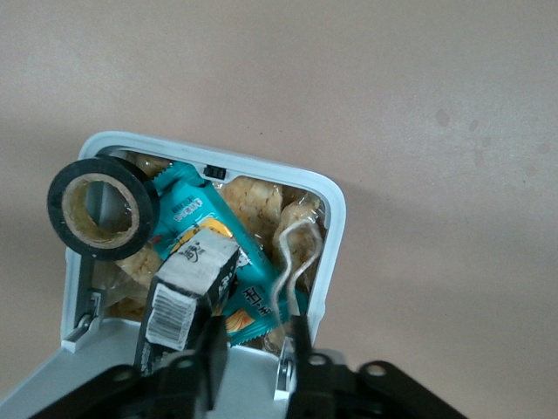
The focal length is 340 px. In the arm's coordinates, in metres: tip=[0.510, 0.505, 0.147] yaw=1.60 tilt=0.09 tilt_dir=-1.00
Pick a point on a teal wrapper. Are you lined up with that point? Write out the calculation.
Teal wrapper: pixel (190, 201)
Going straight down, the gripper lands at: (266, 303)
Gap right in the picture ≈ -0.039 m
Gap up in the picture ≈ 0.061 m
Picture right, in the arm's axes = (cos(yaw), sin(yaw)) = (cos(1.60), sin(1.60)) = (-0.029, 1.000)
Picture up, in the arm's axes = (-sin(yaw), cos(yaw)) = (-1.000, -0.029)
Move = gap right * picture right + gap up * picture up = -0.039 * (-0.029, 1.000) + 0.061 * (-1.000, -0.029) = (-0.060, -0.041) m
Target = tip + move = (0.510, 0.505) + (-0.060, -0.041) = (0.450, 0.464) m
Length of the move = sqrt((-0.060)^2 + (-0.041)^2) = 0.073 m
Lined up (within 0.02 m)? 0.073 >= 0.02, so no
